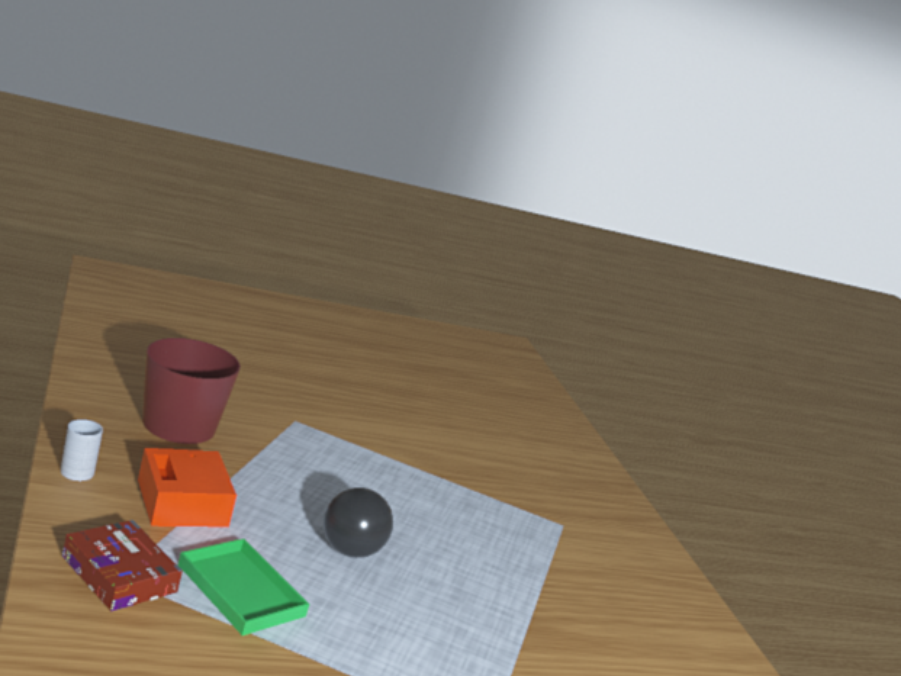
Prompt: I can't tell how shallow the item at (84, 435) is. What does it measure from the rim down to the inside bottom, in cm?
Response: 4.9

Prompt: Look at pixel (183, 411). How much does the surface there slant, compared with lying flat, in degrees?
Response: 83

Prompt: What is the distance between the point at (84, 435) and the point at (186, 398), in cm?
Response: 14.1

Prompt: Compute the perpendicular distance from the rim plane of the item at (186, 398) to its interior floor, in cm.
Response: 8.3

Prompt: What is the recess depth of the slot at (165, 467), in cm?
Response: 1.7

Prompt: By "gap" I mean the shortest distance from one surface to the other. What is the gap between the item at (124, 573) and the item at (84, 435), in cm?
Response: 11.2

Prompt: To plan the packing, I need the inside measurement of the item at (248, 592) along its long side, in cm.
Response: 10.7

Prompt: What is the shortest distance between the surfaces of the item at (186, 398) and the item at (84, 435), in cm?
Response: 10.2

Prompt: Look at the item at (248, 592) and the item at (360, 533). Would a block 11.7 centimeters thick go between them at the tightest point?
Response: no

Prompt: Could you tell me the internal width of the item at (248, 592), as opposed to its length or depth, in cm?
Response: 6.7

